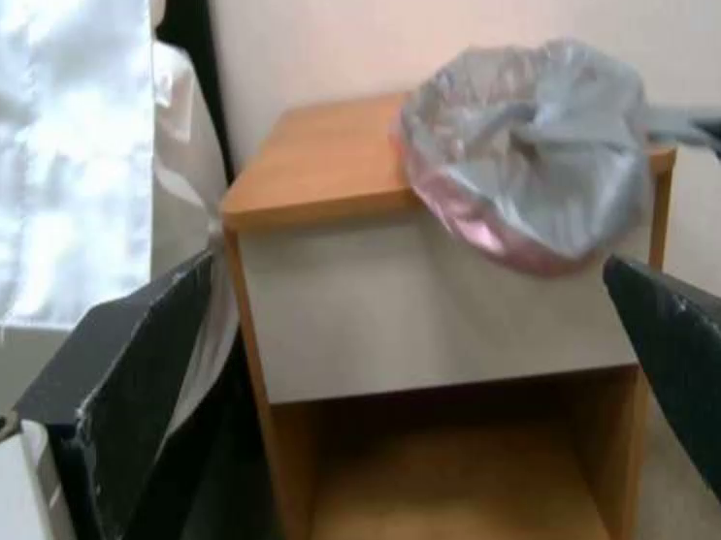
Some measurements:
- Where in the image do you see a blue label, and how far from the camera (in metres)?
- not found
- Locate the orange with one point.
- not in view
- The surface at (667, 369) is how far from the camera?
- 0.098 m
